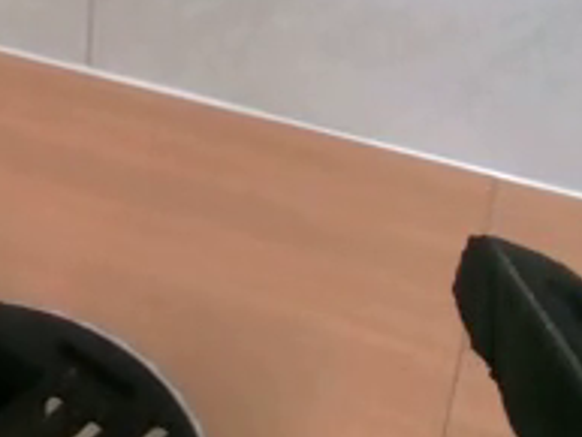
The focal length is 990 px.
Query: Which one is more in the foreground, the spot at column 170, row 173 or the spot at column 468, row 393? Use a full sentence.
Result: Between the spot at column 170, row 173 and the spot at column 468, row 393, the one more in the foreground is the spot at column 468, row 393.
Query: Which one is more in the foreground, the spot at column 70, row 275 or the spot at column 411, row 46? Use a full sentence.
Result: Between the spot at column 70, row 275 and the spot at column 411, row 46, the one more in the foreground is the spot at column 70, row 275.
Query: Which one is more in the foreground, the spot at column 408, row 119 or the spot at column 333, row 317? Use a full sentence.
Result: Between the spot at column 408, row 119 and the spot at column 333, row 317, the one more in the foreground is the spot at column 333, row 317.
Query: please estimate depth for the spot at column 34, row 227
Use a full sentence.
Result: The depth at the spot at column 34, row 227 is 0.665 m.
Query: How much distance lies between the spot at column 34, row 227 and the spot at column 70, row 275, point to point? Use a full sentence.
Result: The spot at column 70, row 275 lies at a distance from the spot at column 34, row 227 of about 0.055 m.
